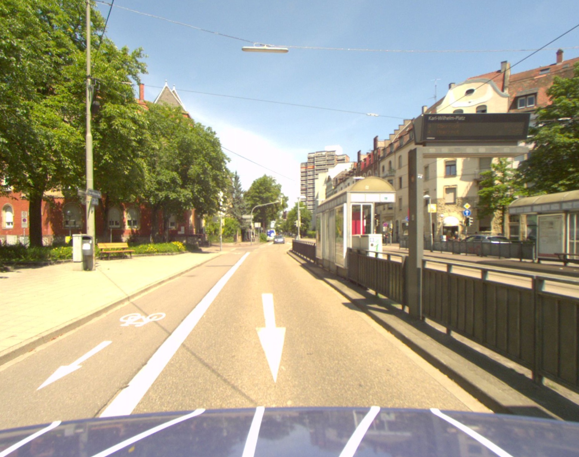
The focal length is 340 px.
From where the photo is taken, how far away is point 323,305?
7623mm

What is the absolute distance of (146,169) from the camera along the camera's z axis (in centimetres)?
2080

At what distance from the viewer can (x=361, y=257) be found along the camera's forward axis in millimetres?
8692

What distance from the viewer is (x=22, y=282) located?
9374 mm

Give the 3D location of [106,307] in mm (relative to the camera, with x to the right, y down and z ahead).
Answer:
(-4053, 1730, 7099)

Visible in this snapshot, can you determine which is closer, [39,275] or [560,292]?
[560,292]

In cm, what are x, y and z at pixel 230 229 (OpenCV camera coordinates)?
(-920, 14, 5115)

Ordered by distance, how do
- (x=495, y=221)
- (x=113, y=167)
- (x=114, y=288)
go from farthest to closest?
(x=495, y=221), (x=113, y=167), (x=114, y=288)

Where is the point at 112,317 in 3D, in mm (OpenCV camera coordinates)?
(-3650, 1829, 6610)

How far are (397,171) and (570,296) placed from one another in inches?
2016

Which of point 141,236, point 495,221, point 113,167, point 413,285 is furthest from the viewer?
point 495,221

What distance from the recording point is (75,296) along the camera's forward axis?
7.96 meters

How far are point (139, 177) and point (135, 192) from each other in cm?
170

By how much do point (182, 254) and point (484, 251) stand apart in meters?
18.5

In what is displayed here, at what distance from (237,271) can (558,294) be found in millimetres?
10605

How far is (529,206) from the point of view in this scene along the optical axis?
1459 centimetres

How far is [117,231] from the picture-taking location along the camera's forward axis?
37.3 m

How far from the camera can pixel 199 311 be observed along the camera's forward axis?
279 inches

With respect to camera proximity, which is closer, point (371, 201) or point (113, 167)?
point (371, 201)

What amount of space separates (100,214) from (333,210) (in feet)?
109

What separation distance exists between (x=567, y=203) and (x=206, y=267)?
48.2 ft

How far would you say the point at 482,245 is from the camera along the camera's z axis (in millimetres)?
19752

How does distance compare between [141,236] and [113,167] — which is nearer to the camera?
[113,167]
